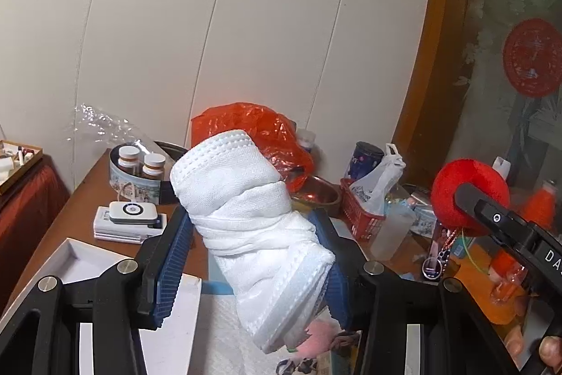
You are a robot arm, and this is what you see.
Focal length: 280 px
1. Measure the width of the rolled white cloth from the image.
Approximately 38 millimeters
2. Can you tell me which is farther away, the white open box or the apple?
The white open box
